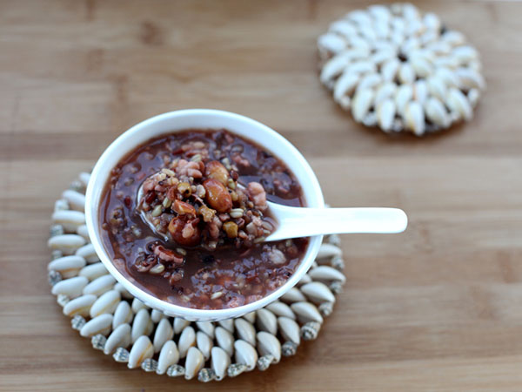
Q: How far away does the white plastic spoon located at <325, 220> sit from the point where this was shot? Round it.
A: 42 centimeters
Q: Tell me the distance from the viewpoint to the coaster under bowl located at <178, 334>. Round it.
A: 46 centimeters
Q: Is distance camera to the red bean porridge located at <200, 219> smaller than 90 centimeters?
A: yes
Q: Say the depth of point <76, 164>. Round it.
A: 50 centimeters
